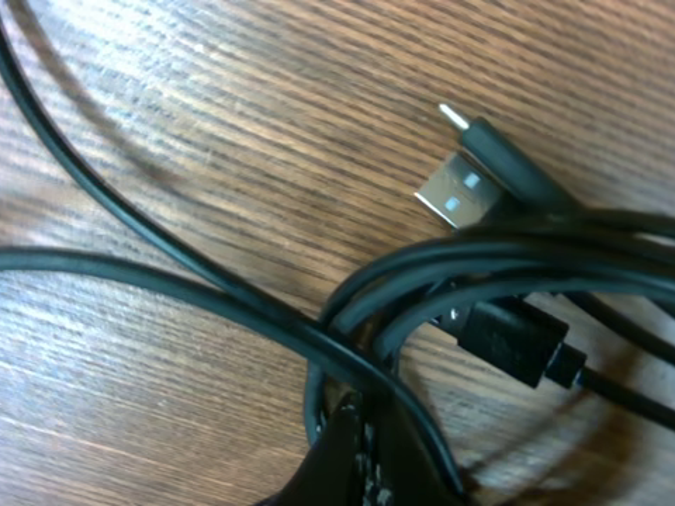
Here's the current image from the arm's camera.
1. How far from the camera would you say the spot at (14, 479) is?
The depth is 12.0 cm.
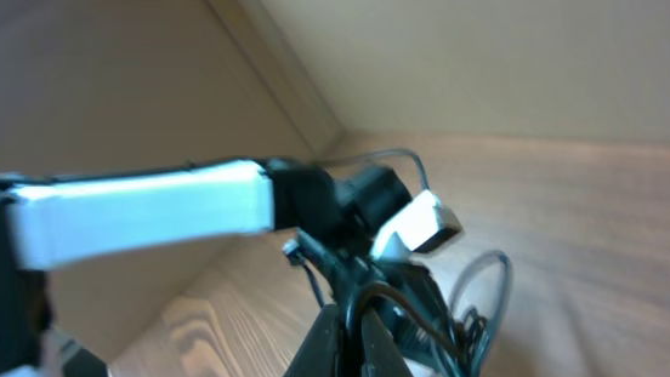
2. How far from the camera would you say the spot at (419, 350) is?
The depth is 30.6 cm.
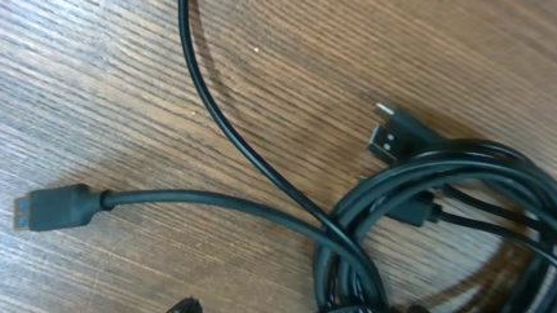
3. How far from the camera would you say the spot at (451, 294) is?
The depth is 17.6 cm.
